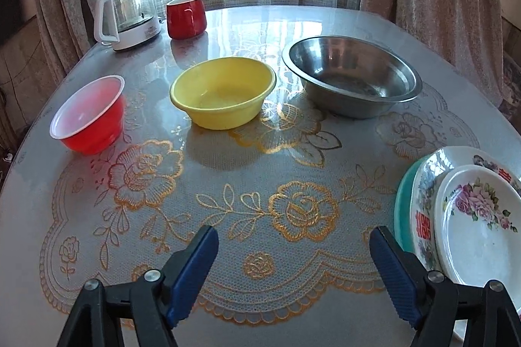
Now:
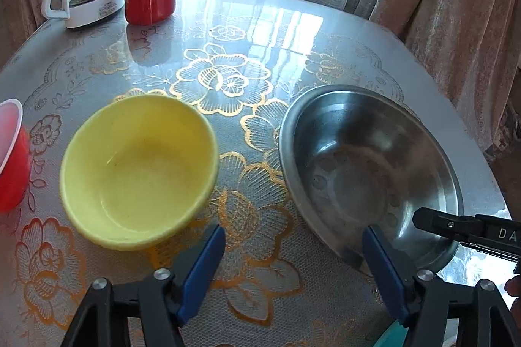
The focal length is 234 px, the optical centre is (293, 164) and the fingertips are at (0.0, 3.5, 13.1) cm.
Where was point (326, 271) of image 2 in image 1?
[355, 136]
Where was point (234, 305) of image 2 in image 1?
[295, 156]
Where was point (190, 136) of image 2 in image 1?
[254, 74]
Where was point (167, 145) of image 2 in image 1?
[236, 85]
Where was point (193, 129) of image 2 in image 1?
[256, 68]
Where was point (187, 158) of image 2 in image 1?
[252, 88]
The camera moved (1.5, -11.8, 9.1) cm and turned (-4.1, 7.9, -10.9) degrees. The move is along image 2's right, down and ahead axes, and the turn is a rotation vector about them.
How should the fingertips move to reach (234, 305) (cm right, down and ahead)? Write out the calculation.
In image 1: (295, 156)
Lens distortion: too large to triangulate
Depth by eye ≈ 13.0 cm
Right of the camera ≈ -3.9 cm
Down from the camera ≈ 9.3 cm
Offset = (right, down, depth) − fingertips = (-3.9, 9.3, 13.0) − (0.0, 3.5, 13.1) = (-3.9, 5.8, -0.1) cm
Between the fingers? no
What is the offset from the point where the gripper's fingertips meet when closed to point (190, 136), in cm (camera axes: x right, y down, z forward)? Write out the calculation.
In image 1: (254, 74)
Lens distortion: too large to triangulate
Depth by eye ≈ 15.5 cm
Right of the camera ≈ -7.4 cm
Down from the camera ≈ -2.0 cm
Offset = (right, down, depth) − fingertips = (-7.4, -2.0, 15.5) − (0.0, 3.5, 13.1) = (-7.4, -5.5, 2.4) cm
Between the fingers? no
